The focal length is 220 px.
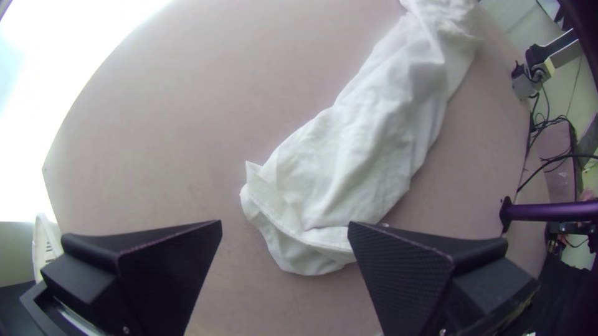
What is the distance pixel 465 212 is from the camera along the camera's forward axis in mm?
223

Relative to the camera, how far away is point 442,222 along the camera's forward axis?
223 millimetres

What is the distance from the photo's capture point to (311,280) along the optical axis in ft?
0.722

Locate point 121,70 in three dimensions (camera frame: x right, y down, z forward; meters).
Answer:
(-0.281, -0.176, 0.260)

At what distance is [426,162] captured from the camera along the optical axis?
0.763ft

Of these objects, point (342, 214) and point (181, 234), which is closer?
point (181, 234)

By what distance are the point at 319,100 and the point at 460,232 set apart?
270 mm

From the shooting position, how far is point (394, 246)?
0.217 feet

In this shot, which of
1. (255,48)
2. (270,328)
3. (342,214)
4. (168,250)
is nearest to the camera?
(168,250)

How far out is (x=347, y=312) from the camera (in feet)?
0.701

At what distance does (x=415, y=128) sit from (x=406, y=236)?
0.188 meters

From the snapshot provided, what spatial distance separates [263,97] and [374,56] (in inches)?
6.06

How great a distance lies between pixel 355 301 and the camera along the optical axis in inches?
8.47

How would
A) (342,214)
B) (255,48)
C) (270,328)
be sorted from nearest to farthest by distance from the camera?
(342,214)
(270,328)
(255,48)

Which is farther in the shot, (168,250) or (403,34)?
(403,34)

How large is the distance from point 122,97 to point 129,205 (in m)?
0.171

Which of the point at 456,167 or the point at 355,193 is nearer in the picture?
the point at 355,193

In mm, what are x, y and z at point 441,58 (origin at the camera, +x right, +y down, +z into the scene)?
(194, -140, 183)

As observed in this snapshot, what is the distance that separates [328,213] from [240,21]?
29.5cm

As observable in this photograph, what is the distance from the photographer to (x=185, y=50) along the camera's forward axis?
258 millimetres

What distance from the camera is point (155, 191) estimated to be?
235mm

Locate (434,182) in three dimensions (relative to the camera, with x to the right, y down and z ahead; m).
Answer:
(0.195, 0.013, 0.230)

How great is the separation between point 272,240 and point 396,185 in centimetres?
13.0
